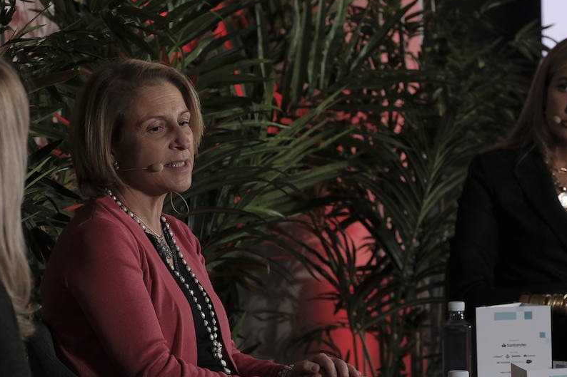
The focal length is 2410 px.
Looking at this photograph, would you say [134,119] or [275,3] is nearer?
[134,119]

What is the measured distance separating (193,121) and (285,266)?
4.40m

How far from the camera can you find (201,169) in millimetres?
6549

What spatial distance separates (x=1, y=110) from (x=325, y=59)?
5.27 meters

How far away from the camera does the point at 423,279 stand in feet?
31.3

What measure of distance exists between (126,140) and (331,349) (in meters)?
4.50

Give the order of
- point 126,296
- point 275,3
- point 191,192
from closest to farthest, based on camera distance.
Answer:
1. point 126,296
2. point 191,192
3. point 275,3

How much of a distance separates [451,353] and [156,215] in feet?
2.62

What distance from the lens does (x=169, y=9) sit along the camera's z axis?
698cm

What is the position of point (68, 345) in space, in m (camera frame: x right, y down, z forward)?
(-0.42, 0.31, 4.72)

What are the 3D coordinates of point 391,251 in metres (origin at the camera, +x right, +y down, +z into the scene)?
(0.40, 0.24, 8.98)

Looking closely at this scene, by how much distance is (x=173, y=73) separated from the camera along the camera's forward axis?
520 centimetres

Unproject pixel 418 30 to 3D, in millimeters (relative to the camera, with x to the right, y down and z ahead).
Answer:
(550, -648, 9847)

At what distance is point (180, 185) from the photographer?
200 inches

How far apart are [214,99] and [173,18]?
2.25ft

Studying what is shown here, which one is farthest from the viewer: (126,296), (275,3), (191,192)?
(275,3)

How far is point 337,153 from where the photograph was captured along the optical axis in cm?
869

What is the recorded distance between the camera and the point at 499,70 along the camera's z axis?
9570mm

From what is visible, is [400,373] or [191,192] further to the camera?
[400,373]

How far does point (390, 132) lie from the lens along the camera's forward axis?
29.5 ft

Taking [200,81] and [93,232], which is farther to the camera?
[200,81]

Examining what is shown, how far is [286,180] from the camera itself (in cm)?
742

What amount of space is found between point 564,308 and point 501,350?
5.49 ft
